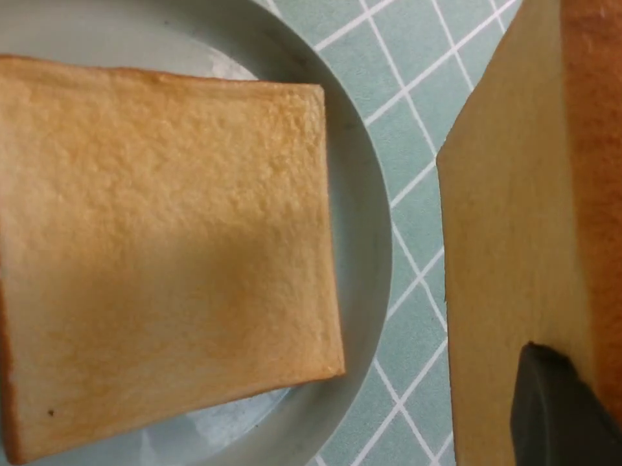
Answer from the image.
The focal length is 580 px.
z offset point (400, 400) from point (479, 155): 5.1in
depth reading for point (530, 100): 4.8in
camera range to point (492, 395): 5.8in
